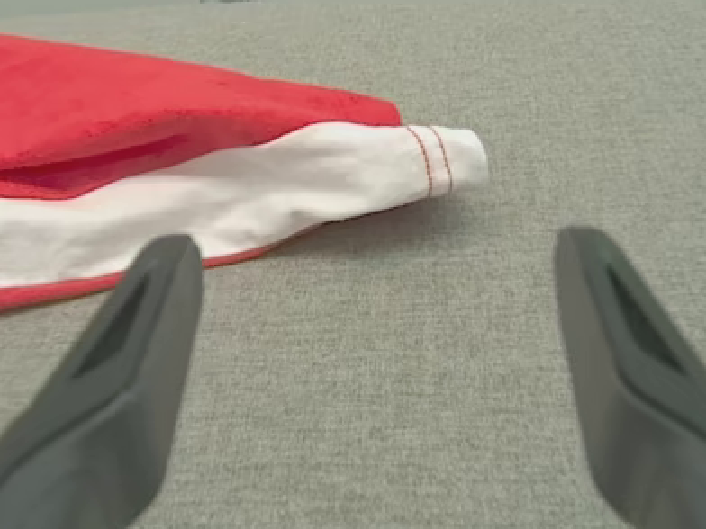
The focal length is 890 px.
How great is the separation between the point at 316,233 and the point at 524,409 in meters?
0.088

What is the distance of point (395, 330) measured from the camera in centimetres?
24.3

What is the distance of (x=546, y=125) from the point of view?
312 mm

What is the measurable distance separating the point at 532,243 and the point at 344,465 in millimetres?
91

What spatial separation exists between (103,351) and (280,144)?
0.169 metres

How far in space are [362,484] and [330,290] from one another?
0.063m

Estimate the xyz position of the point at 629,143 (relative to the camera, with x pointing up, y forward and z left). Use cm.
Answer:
(4.1, 29.9, -9.3)

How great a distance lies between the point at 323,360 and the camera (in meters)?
0.237

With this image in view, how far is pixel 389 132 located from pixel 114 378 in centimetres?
17.6

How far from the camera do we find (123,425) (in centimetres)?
8.3

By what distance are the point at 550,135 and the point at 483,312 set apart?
9.1 centimetres

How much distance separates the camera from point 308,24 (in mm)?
408

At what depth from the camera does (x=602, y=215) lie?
0.271 m

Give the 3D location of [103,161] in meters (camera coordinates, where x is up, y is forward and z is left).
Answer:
(0.032, 0.274, 0.077)

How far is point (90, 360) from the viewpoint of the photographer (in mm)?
88

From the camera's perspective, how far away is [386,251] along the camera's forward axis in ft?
0.871

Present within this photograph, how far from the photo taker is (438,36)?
382 mm

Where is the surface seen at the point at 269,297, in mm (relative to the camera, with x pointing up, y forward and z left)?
(-9, 256, 24)
